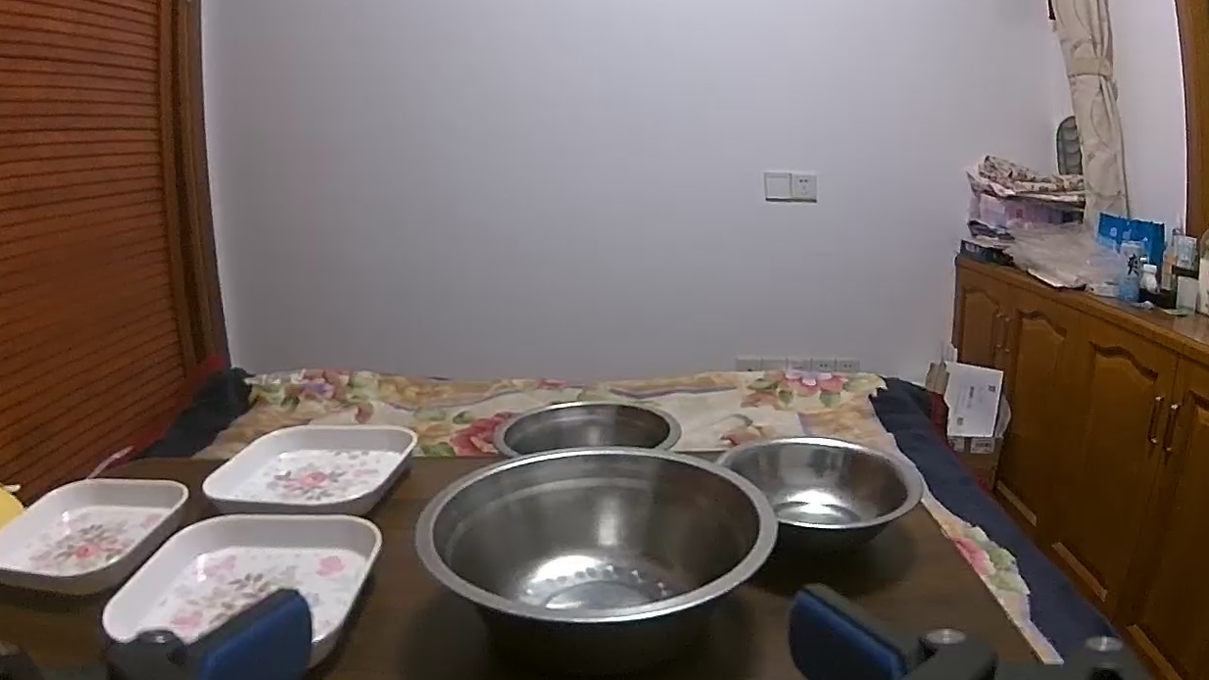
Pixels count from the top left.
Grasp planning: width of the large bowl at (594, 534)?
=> About 15.4 centimeters
